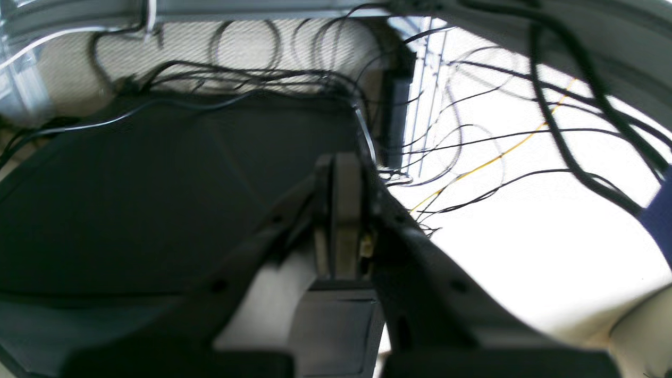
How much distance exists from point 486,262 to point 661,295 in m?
0.646

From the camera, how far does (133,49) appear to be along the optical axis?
0.552 metres

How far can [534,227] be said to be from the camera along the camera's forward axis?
76.3cm

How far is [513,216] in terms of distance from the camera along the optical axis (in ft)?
2.454

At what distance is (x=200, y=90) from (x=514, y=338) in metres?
0.663

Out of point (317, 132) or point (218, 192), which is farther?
point (317, 132)

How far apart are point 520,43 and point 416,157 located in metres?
0.430

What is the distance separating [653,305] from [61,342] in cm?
147.2

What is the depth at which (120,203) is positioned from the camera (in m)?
0.310

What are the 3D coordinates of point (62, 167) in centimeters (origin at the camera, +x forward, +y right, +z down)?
(35.9, -33.7, -2.7)

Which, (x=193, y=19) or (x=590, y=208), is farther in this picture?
(x=590, y=208)

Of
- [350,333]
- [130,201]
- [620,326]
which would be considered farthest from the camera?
[620,326]

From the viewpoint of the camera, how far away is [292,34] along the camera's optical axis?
1.776 ft

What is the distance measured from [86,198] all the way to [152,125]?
0.188m

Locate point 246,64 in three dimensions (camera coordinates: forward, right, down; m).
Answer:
(0.568, -0.174, -0.243)

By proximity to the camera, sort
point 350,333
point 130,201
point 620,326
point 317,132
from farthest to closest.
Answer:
point 620,326 → point 317,132 → point 130,201 → point 350,333

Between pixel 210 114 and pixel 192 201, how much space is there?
250 millimetres

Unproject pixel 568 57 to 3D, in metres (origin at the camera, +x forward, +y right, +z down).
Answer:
(0.171, 0.141, -0.080)

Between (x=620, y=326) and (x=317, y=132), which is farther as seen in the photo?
(x=620, y=326)

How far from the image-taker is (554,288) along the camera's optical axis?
0.889m

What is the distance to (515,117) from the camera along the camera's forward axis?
24.08 inches

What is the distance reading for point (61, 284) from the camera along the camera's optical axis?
0.235 metres

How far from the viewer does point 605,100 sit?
6.20 inches
